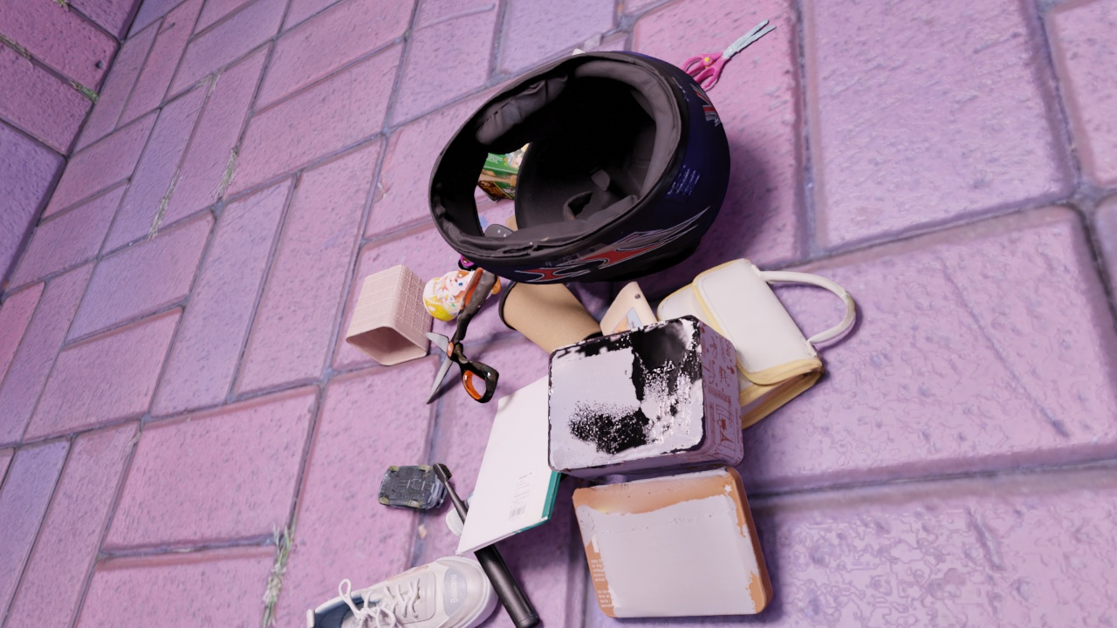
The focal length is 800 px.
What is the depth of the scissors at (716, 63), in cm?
104.4
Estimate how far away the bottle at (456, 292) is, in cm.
109.7
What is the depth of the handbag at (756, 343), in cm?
82.1
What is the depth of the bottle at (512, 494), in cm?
91.6
